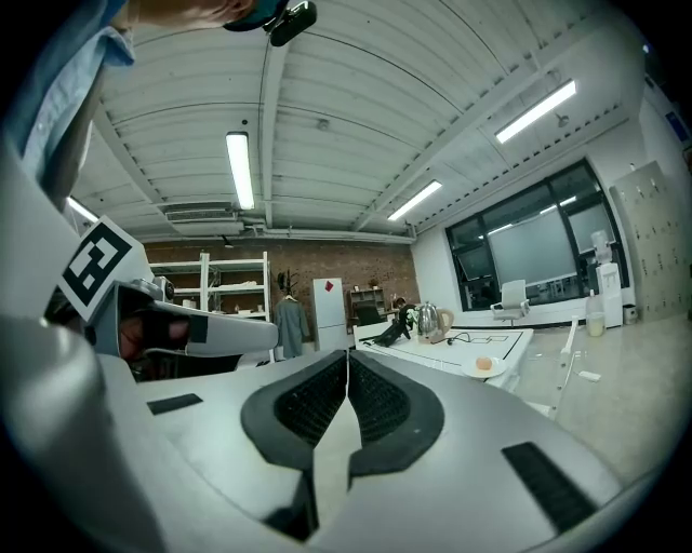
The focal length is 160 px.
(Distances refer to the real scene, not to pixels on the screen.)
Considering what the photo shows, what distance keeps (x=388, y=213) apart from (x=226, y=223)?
20.116ft

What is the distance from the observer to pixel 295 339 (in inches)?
185.66

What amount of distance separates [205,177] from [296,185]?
255.2cm

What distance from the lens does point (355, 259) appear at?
7357mm

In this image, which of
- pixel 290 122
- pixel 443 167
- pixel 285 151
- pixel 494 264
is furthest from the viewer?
pixel 494 264

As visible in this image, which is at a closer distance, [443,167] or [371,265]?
[443,167]

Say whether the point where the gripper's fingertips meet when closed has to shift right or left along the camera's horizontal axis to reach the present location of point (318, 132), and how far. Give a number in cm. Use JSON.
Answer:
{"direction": "left", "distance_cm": 51.3}

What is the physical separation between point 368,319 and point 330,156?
4569 mm

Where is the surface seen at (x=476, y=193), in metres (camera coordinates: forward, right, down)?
(5.150, 5.300, -2.824)

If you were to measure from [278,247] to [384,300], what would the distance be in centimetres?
513.0

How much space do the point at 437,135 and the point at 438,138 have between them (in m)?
0.085

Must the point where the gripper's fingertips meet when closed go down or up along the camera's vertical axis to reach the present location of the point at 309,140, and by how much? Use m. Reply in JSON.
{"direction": "up", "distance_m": 2.775}

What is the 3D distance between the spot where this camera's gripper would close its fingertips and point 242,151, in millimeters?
3526

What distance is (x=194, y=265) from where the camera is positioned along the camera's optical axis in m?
4.017

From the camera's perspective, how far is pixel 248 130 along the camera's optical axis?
2.428 metres

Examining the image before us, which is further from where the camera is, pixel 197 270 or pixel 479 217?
pixel 479 217

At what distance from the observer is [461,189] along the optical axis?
5.125 metres

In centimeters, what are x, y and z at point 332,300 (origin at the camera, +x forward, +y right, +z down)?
(529.8, -35.5, 119.0)

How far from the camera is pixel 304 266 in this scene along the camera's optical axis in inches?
250.85

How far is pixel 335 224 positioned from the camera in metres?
7.284

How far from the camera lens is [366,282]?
7268mm

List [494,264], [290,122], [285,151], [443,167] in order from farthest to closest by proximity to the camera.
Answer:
[494,264] > [443,167] > [285,151] > [290,122]

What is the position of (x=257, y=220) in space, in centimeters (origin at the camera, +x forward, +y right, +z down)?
(539.7, -306.6, -157.6)

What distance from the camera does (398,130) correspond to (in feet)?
9.581

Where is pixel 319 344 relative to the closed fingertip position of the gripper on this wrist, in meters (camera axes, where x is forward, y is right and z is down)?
(4.733, -0.743, 2.459)

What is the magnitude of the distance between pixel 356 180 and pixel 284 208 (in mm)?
2739

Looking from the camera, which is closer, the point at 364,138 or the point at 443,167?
the point at 364,138
